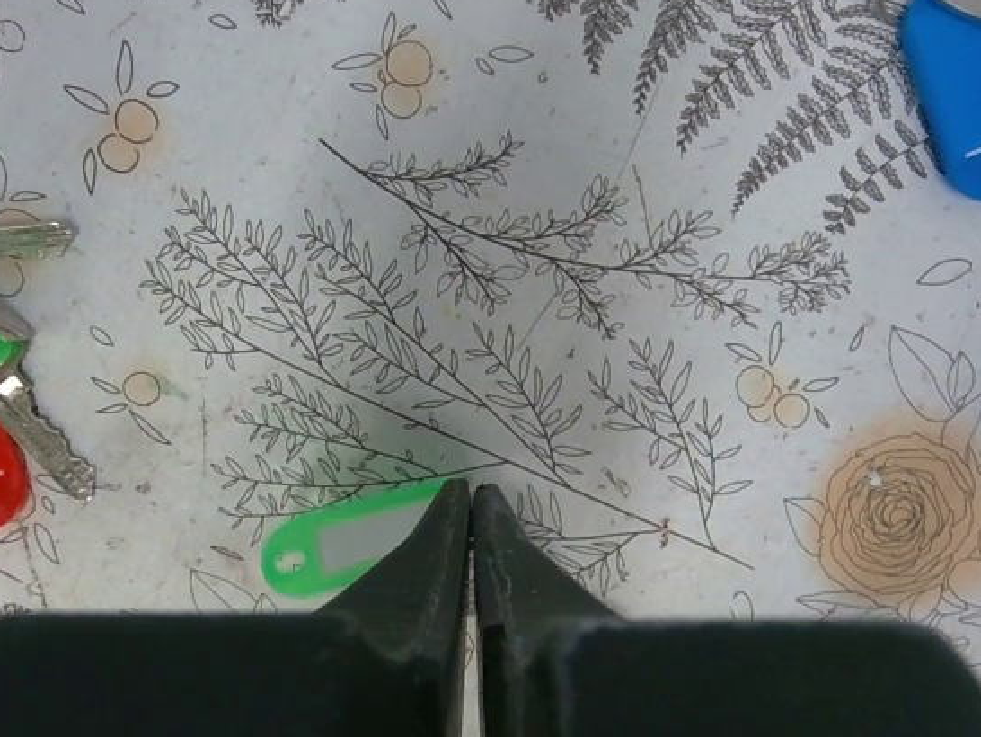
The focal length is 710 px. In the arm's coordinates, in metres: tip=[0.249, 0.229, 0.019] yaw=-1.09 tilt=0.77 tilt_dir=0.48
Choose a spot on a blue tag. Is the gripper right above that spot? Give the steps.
Blue tag: at (965, 69)
Going straight down, the gripper lands at: (472, 488)
Offset right in the image: about 0.105 m
Offset up in the image: about 0.091 m
Image right, in the arm's axes = (cos(yaw), sin(yaw)) = (cos(-1.09), sin(-1.09)) = (0.462, -0.887)
Image up, in the arm's axes = (-sin(yaw), cos(yaw)) = (0.887, 0.462)
Move = offset right * image right + offset up * image up = 0.105 * (0.462, -0.887) + 0.091 * (0.887, 0.462) = (0.129, -0.051) m
Target = tip + move = (0.249, 0.229) + (0.129, -0.051) = (0.378, 0.178) m
Distance to move = sqrt(0.129^2 + (-0.051)^2) = 0.139 m
Lined up (within 0.02 m)? 0.139 >= 0.02, so no
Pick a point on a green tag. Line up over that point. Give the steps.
Green tag: at (335, 541)
Going straight down, the gripper lands at: (472, 488)
Offset right in the image: about -0.032 m
Offset up in the image: about -0.012 m
Image right, in the arm's axes = (cos(yaw), sin(yaw)) = (cos(-1.09), sin(-1.09)) = (0.462, -0.887)
Image up, in the arm's axes = (-sin(yaw), cos(yaw)) = (0.887, 0.462)
Move = offset right * image right + offset up * image up = -0.032 * (0.462, -0.887) + (-0.012) * (0.887, 0.462) = (-0.025, 0.023) m
Target = tip + move = (0.249, 0.229) + (-0.025, 0.023) = (0.224, 0.252) m
Distance to move = sqrt((-0.025)^2 + 0.023^2) = 0.034 m
Already lined up (within 0.02 m)? 0.034 >= 0.02, so no
